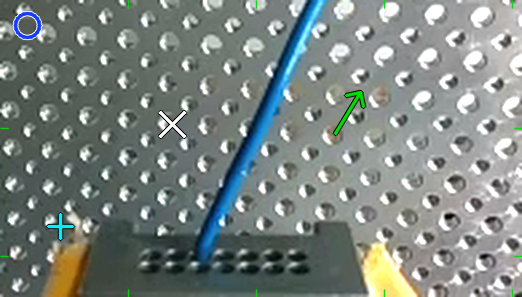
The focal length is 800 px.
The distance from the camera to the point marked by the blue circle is 37.9 cm.
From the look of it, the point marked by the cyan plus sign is 41.5 cm from the camera.
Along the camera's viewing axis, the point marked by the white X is 39.3 cm out.
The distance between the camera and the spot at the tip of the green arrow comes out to 38.0 cm.
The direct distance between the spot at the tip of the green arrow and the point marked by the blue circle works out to 16.0 cm.
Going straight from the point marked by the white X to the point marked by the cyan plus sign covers 8.4 cm.
